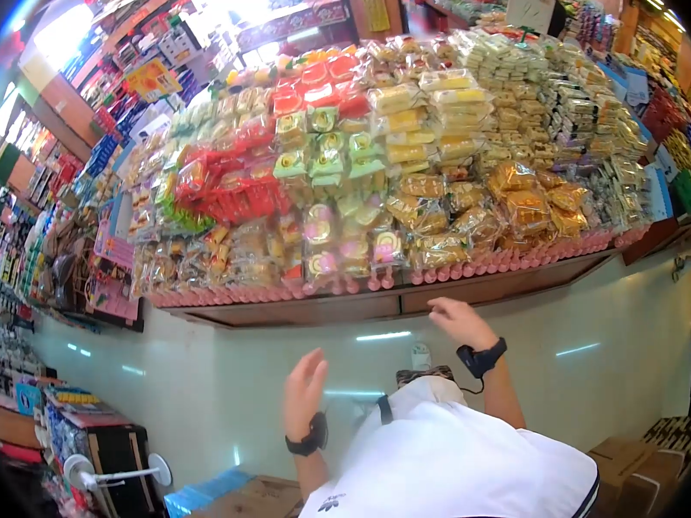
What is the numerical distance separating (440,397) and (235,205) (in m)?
0.83

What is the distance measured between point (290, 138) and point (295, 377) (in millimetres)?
632

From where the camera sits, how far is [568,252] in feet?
2.33

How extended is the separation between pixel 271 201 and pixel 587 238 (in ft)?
3.63

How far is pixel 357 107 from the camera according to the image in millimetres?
718

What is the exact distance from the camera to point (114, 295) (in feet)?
5.17

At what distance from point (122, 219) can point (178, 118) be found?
556mm

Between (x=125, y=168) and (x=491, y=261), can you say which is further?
(x=125, y=168)

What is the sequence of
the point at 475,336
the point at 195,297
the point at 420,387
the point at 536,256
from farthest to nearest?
1. the point at 195,297
2. the point at 536,256
3. the point at 420,387
4. the point at 475,336

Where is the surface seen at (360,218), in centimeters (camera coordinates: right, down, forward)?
(4.1, -11.5, 74.1)

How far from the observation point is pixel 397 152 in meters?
0.71

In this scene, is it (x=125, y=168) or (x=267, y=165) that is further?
(x=125, y=168)

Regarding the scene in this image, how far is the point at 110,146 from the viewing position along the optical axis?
60.08 inches

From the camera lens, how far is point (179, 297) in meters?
0.93

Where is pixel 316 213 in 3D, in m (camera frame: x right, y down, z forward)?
(-0.089, -0.139, 0.799)

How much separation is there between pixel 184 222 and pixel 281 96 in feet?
1.83

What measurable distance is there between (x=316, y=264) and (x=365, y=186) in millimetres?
275

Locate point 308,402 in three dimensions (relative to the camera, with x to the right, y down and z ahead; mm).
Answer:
(-61, 240, 395)

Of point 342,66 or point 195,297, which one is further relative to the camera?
point 195,297

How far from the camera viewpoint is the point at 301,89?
75.7 centimetres

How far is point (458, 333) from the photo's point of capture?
42.3cm

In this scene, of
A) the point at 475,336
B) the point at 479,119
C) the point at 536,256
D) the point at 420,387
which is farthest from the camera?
the point at 536,256

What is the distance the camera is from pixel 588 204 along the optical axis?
1.927ft
